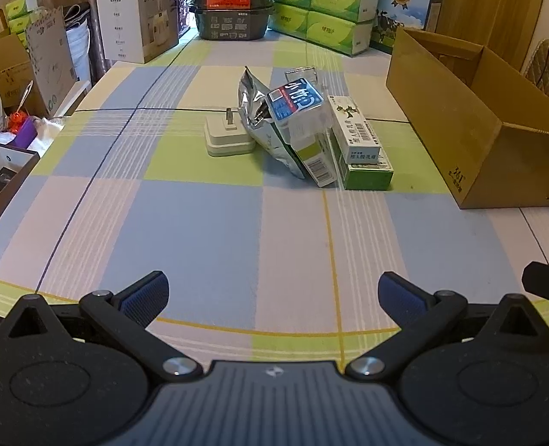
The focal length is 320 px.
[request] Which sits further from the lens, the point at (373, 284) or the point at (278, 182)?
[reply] the point at (278, 182)
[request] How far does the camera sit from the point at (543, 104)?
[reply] around 0.361 metres
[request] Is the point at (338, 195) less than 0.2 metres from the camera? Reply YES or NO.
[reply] NO
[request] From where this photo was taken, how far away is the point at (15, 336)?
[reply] around 0.064 metres
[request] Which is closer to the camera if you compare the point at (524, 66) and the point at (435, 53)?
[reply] the point at (435, 53)
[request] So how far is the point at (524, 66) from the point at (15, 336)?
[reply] around 1.330 metres
